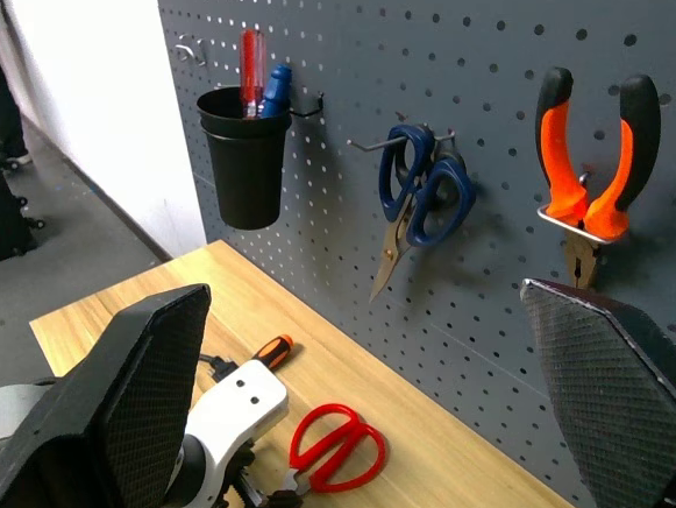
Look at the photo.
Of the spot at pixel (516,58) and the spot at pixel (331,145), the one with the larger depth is the spot at pixel (331,145).
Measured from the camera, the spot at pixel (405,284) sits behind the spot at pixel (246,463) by 0.11 m.
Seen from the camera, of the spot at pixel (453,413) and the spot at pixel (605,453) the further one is the spot at pixel (453,413).
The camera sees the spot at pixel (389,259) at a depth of 0.40 m.
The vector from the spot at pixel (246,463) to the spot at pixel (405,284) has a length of 0.21 m.
